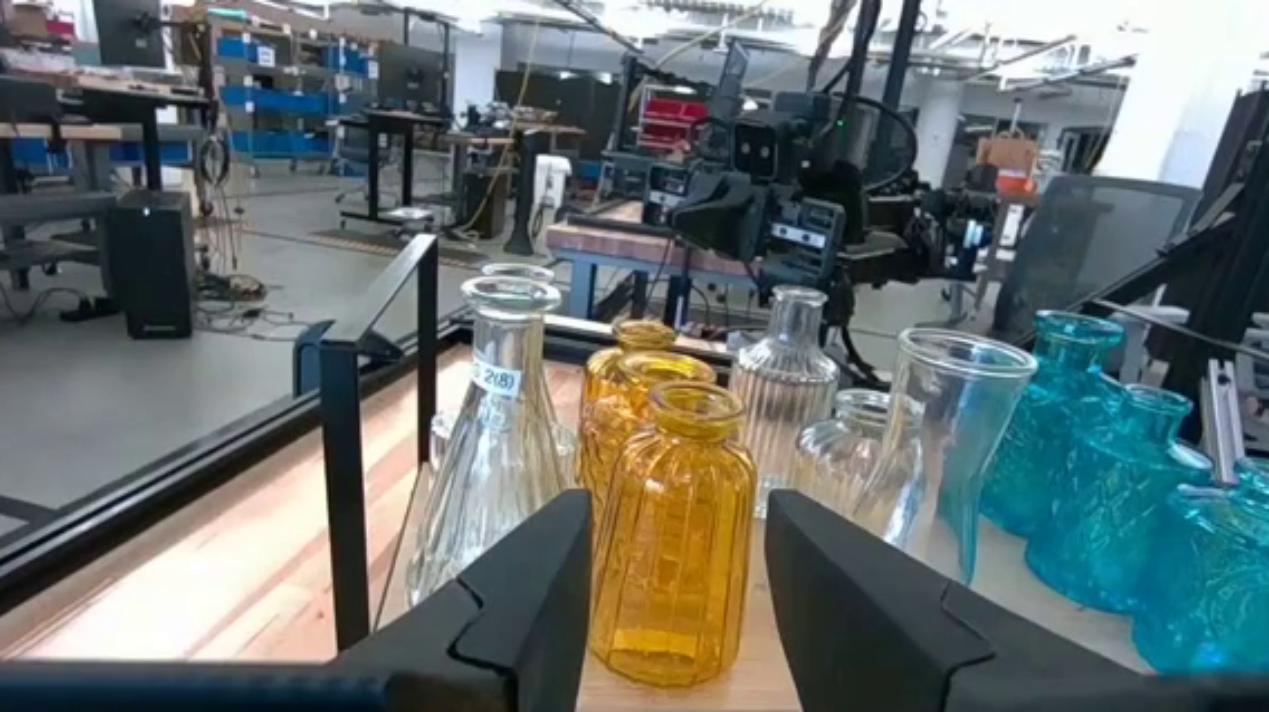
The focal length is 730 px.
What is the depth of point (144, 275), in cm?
313.4
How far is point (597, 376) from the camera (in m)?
0.364
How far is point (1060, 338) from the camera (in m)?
0.416
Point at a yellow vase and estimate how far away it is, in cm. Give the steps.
Location: (673, 536)
Edges: (660, 685), (688, 383)
Size in pixels = √((688 - 660)² + (685 - 383)²) = 303 px
True size ≈ 11.9 cm
Depth = focal length · true size / size in pixels = 730 · 11.9 / 303 = 28.7 cm
